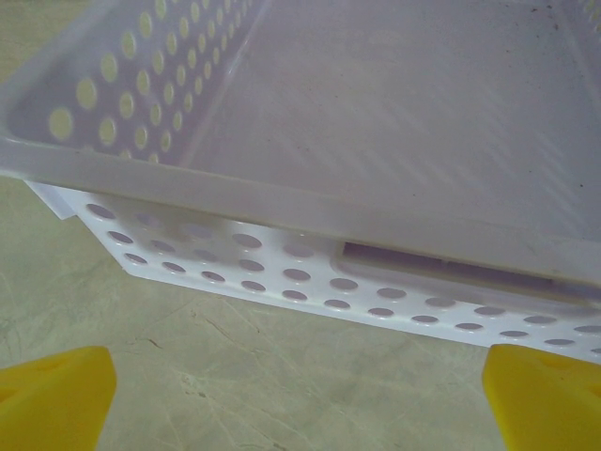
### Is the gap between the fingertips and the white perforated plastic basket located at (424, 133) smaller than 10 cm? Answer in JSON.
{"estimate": false}

